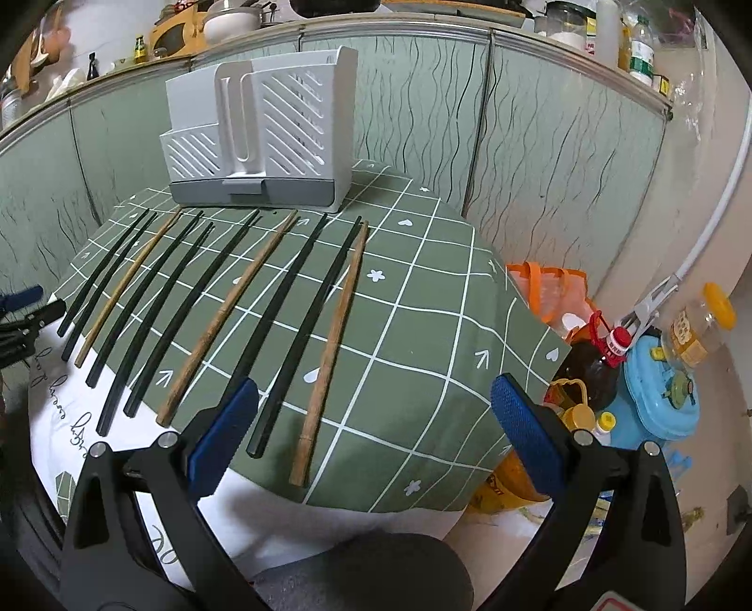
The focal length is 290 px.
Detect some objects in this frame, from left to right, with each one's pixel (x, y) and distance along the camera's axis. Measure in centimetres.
black chopstick: [139, 390]; 14.2 cm
black chopstick: [246, 361]; 17.0 cm
black chopstick: [268, 414]; 14.6 cm
wooden chopstick: [299, 470]; 12.4 cm
orange bag: [551, 293]; 55.0 cm
clear jar with yellow lid: [580, 416]; 26.5 cm
dark bottle with red cap: [597, 361]; 38.1 cm

